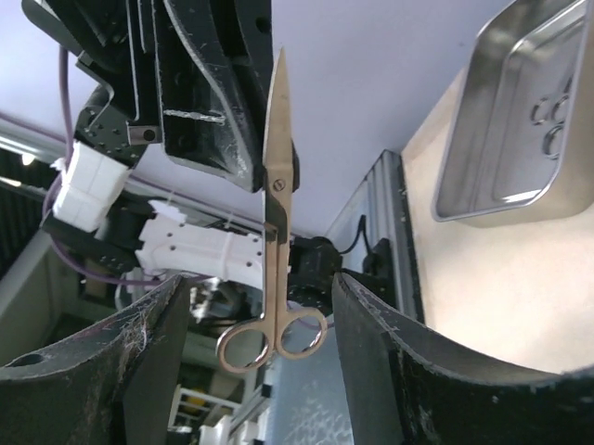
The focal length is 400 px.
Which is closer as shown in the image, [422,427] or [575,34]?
[422,427]

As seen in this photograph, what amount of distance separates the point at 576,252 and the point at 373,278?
0.281 meters

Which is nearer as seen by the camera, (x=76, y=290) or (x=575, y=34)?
(x=575, y=34)

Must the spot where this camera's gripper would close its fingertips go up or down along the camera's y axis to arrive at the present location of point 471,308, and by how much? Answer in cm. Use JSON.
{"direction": "down", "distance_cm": 6.1}

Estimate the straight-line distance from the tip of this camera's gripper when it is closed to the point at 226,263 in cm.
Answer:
37.1

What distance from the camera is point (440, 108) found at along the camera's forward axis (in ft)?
1.976

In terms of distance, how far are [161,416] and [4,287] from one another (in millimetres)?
4772

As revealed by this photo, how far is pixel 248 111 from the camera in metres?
0.158

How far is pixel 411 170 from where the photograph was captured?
2.049ft

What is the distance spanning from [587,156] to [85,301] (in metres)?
5.626

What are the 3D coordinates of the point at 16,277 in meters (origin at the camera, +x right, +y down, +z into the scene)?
(-2.882, 0.566, 3.902)

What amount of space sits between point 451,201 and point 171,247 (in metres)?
0.335

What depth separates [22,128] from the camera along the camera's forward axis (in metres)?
0.786

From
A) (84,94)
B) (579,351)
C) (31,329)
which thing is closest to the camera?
(579,351)

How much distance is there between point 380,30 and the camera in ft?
1.997

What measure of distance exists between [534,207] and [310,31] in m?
0.437

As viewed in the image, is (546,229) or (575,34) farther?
(575,34)

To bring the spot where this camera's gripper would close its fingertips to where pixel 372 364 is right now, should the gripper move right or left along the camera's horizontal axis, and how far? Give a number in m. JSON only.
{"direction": "right", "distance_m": 0.031}

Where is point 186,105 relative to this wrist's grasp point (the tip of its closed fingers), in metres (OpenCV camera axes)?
(-0.041, -0.079, 0.046)

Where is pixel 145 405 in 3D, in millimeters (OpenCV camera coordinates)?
(-36, 43, 91)

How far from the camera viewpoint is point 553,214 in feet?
1.087

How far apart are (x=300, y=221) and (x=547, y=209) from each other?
24.26 inches

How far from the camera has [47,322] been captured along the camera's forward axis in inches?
180.18

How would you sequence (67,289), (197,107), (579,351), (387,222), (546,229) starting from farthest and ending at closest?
(67,289), (387,222), (546,229), (579,351), (197,107)

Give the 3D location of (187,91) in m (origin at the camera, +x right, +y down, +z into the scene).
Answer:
(-0.054, -0.064, 0.194)

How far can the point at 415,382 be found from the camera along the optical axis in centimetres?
6.9

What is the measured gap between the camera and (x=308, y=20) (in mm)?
607
